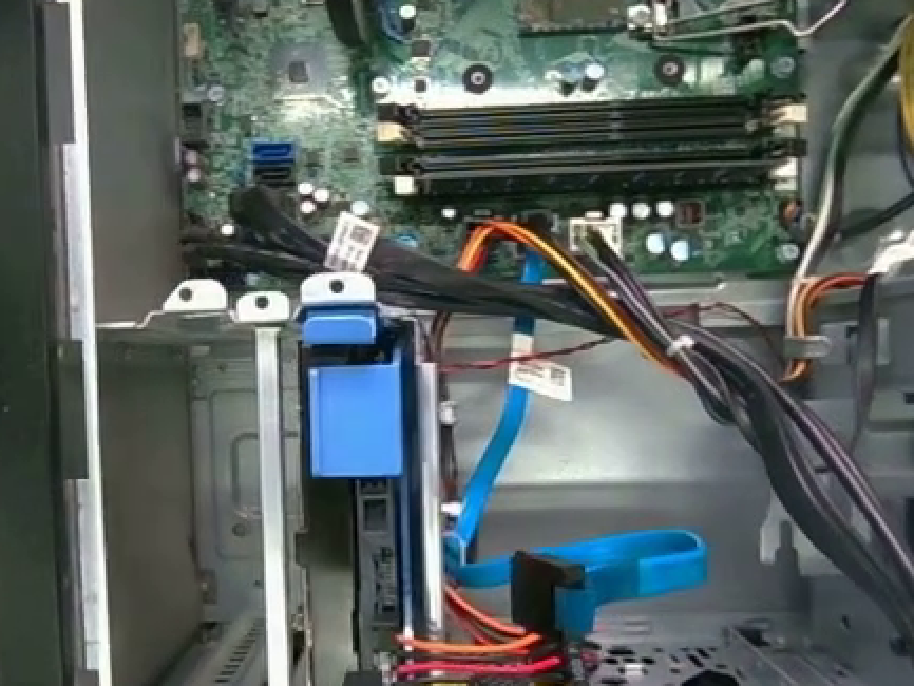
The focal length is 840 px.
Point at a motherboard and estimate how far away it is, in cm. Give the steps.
Pixel: (427, 51)
Opposite edges: (184, 73), (798, 73)
Apparent size = 798 - 184 = 614 px
Actual size ≈ 24.4 cm
Distance from the camera = focal length × actual size / apparent size = 840 × 24.4 / 614 = 33.4 cm
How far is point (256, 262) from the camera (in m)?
0.287
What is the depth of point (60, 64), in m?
0.189
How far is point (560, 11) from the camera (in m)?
0.329
